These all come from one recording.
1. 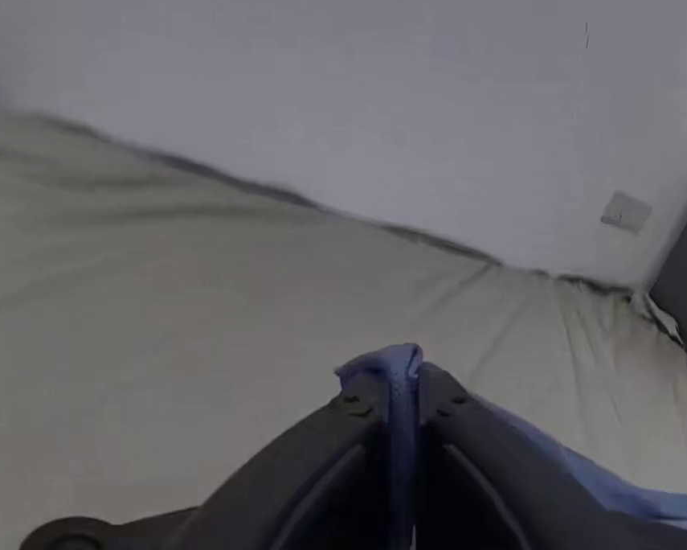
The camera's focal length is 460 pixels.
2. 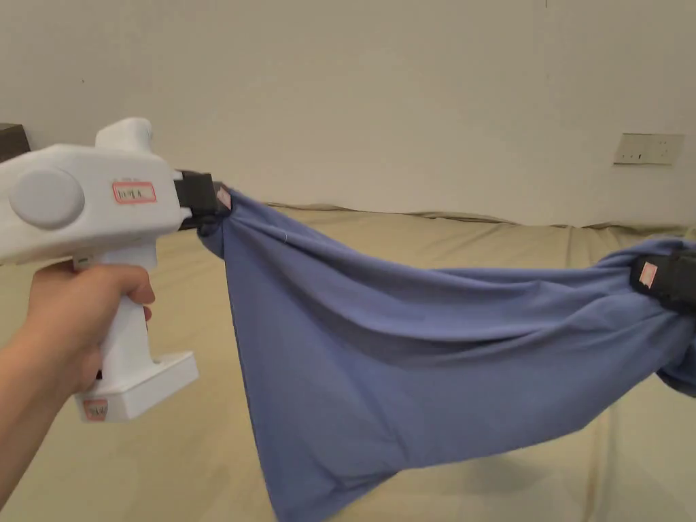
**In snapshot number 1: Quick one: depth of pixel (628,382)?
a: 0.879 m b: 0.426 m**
a

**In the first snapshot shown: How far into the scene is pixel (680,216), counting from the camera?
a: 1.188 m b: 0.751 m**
a

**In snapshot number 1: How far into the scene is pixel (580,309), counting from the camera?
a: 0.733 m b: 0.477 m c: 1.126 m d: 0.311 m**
c

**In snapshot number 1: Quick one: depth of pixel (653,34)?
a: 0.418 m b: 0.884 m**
b

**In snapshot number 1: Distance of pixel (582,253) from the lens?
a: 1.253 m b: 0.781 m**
a

